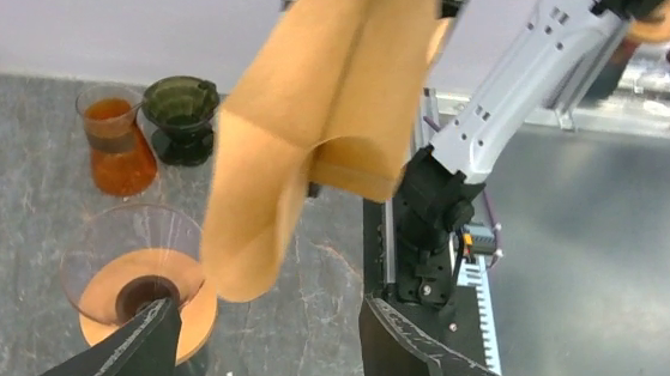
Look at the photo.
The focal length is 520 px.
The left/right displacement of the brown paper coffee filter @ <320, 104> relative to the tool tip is 1.8 cm to the right.
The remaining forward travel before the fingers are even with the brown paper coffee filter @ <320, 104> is 6.7 cm.
